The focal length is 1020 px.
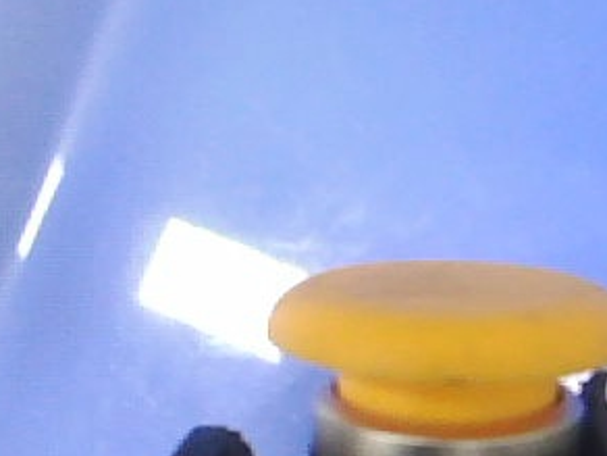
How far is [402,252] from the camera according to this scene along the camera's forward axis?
0.655ft

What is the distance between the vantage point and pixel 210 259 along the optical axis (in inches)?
7.97

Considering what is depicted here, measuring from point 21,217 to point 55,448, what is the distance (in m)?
0.045

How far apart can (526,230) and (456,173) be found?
0.018 metres

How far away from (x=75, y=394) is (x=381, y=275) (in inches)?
3.70

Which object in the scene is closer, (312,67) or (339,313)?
(339,313)

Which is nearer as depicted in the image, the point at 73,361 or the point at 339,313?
the point at 339,313

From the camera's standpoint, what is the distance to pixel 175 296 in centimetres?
20.2

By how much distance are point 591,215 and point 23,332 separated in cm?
11.2

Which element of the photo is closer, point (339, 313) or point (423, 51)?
point (339, 313)

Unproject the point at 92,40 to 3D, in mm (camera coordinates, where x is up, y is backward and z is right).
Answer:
(36, -205, -40)

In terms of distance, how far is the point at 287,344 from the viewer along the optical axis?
4.76 inches

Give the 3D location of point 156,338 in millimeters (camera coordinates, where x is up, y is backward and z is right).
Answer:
(-22, -202, -28)

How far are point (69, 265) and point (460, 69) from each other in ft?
0.281

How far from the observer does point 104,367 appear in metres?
0.202

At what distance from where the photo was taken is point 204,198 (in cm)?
20.4

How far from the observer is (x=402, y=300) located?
116 mm

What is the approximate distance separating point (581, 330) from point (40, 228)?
0.122m

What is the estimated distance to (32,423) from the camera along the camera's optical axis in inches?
7.94

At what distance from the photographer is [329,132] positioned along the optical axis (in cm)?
20.4

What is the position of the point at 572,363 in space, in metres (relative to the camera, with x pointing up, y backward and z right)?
(-0.015, -0.112, 0.030)
